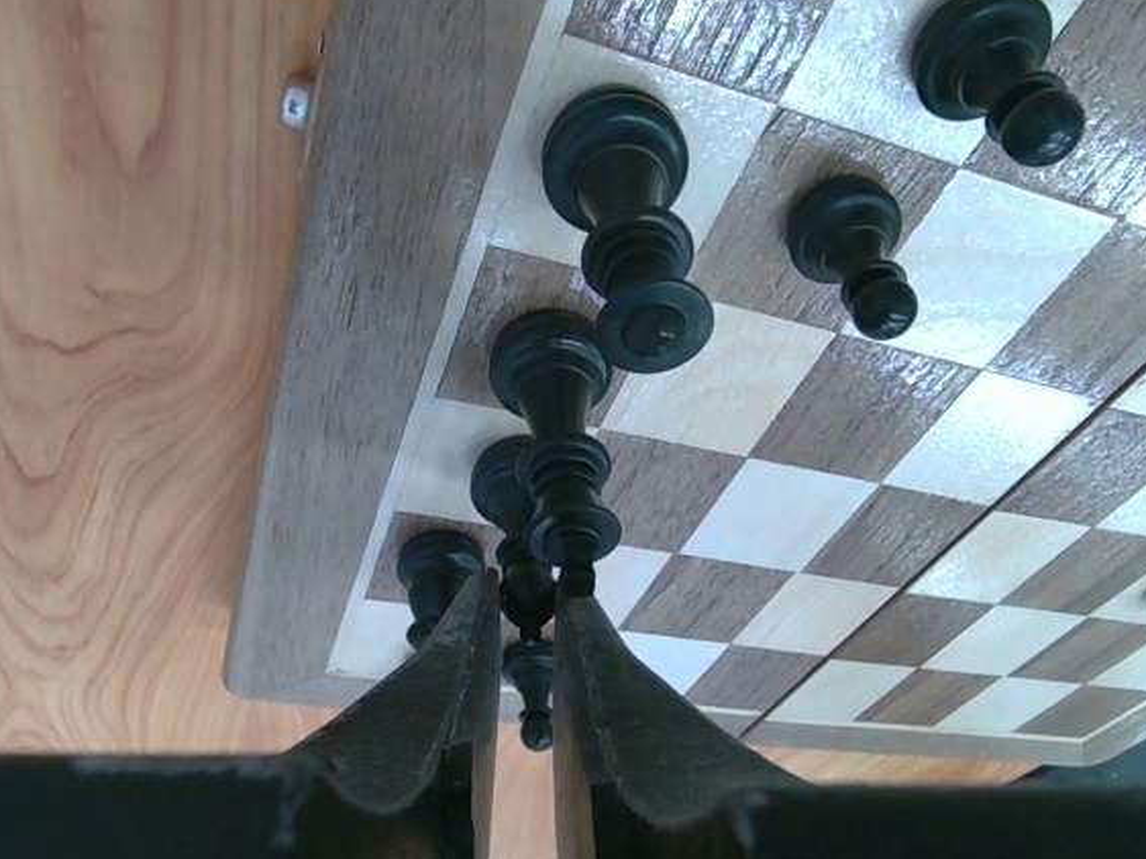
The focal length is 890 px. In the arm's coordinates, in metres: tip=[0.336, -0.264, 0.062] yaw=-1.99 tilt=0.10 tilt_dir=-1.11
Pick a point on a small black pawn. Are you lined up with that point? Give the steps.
Small black pawn: at (979, 58)
Spot straight below the gripper: (520, 486)
Gap right in the image: about 0.052 m
Gap up in the image: about 0.081 m
Image right, in the arm's axes = (cos(yaw), sin(yaw)) = (cos(-1.99), sin(-1.99)) = (-0.407, -0.913)
Image up, in the arm's axes = (-sin(yaw), cos(yaw)) = (0.913, -0.407)
Move = gap right * image right + gap up * image up = 0.052 * (-0.407, -0.913) + 0.081 * (0.913, -0.407) = (0.053, -0.080) m
New position = tip + move = (0.336, -0.264) + (0.053, -0.080) = (0.389, -0.344) m
Length of the move = sqrt(0.053^2 + (-0.080)^2) = 0.096 m
Lined up (within 0.02 m)? 0.096 >= 0.02, so no
